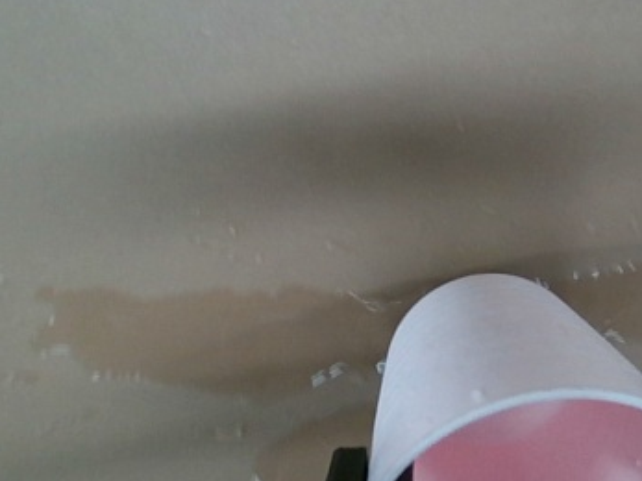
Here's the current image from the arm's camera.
the surface at (113, 461)/the surface at (363, 189) closer to camera: surface at (363, 189)
more remote of the surface at (552, 126) and the surface at (158, 378): surface at (158, 378)
distance from camera to the surface at (184, 230) (cm): 21
depth reading for the surface at (61, 224) (cm): 21
estimated depth of the surface at (352, 89) (cm): 20
